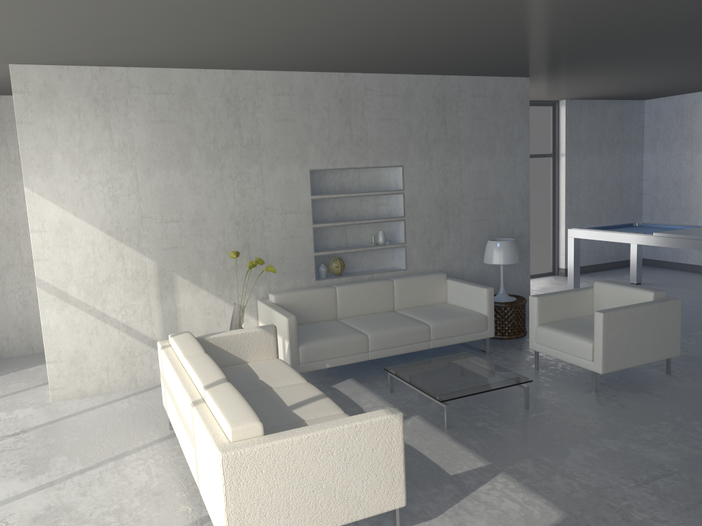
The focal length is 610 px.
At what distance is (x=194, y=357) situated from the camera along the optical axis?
3.37 meters

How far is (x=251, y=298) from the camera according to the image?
5211 millimetres

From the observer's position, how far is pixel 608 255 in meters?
9.13

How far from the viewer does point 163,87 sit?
472 centimetres

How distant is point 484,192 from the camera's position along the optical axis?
20.0ft

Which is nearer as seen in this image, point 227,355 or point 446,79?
point 227,355

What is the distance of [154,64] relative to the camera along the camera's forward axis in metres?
4.53

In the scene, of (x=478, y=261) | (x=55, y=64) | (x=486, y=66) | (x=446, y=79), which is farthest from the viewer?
(x=478, y=261)

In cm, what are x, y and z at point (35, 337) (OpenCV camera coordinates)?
(-313, 75, 604)

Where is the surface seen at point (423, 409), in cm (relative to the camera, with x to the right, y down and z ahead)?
(50, 100, 417)

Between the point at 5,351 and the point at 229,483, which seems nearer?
the point at 229,483

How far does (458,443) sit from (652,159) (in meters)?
7.16

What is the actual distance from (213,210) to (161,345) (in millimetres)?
1464

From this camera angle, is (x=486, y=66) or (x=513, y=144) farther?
(x=513, y=144)

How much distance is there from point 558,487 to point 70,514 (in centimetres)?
246

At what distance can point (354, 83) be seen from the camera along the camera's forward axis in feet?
17.6

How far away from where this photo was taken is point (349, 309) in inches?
211

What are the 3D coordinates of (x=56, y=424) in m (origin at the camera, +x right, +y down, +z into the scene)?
(-2.03, 1.12, 4.20)

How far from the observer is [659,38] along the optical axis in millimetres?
4488

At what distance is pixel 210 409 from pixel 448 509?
124 centimetres

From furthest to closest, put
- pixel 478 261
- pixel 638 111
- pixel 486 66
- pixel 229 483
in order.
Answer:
1. pixel 638 111
2. pixel 478 261
3. pixel 486 66
4. pixel 229 483

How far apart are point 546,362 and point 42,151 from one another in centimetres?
423

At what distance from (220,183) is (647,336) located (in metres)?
3.47
